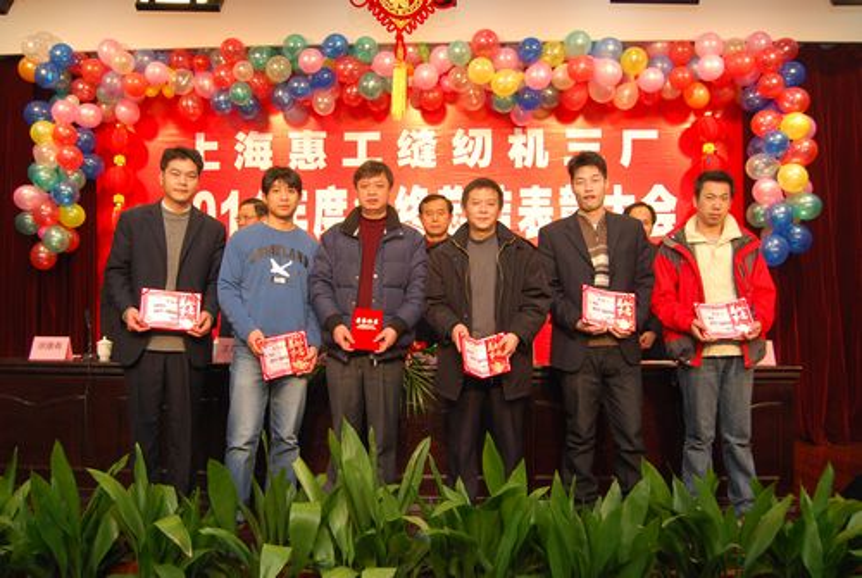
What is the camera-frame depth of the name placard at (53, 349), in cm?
385.0
